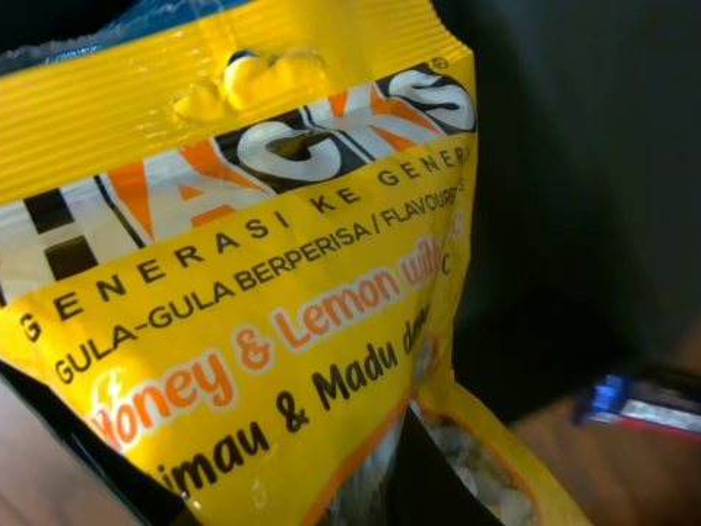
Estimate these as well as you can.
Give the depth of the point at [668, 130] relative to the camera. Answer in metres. 0.162 m
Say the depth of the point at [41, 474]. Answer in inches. 9.7 in
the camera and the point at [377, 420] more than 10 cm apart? No
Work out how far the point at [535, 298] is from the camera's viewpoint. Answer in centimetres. 23.8 cm
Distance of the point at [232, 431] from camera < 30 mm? No
